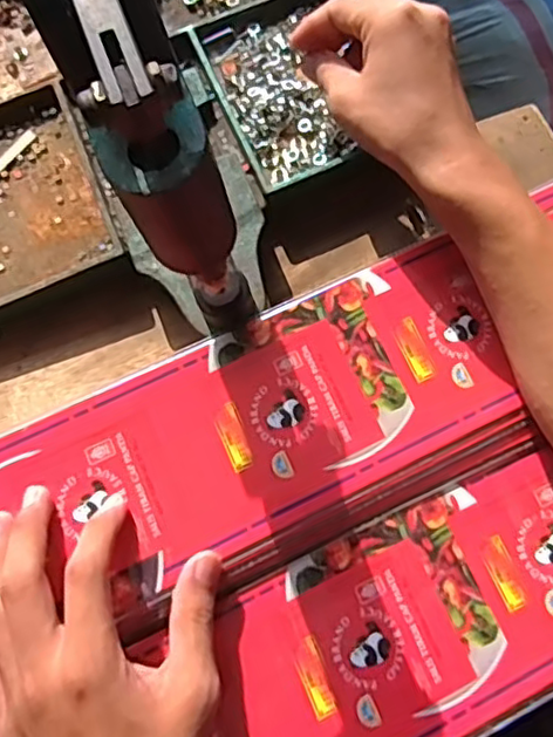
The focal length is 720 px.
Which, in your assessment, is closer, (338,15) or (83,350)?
(338,15)

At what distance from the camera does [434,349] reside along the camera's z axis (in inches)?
16.04

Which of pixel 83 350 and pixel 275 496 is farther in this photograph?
pixel 83 350

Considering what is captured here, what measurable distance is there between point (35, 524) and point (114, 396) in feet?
0.241

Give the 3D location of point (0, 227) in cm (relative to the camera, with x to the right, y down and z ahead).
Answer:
(-17.9, -9.3, 47.1)

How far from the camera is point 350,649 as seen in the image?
1.292 feet

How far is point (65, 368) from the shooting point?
18.11 inches

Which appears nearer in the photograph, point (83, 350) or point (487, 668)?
point (487, 668)

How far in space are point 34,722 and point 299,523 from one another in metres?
0.145

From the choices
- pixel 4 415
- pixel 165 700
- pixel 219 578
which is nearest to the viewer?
pixel 165 700

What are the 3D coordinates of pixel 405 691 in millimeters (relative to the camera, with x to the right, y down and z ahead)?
(66, 160, 388)

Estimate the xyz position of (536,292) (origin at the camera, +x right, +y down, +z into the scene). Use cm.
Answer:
(13.0, -3.8, 35.2)

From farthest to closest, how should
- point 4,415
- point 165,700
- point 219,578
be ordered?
point 4,415
point 219,578
point 165,700

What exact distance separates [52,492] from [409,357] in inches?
8.03

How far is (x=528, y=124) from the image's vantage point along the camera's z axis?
1.573ft

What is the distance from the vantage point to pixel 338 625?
396 millimetres

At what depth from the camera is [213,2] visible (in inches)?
19.61

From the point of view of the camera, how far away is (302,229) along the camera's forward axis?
0.463 m

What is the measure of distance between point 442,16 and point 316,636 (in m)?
0.334

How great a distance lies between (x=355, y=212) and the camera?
1.511 feet

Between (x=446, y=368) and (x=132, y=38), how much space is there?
25.9 centimetres

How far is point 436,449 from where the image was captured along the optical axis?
1.312ft

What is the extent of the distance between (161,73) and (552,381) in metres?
0.246
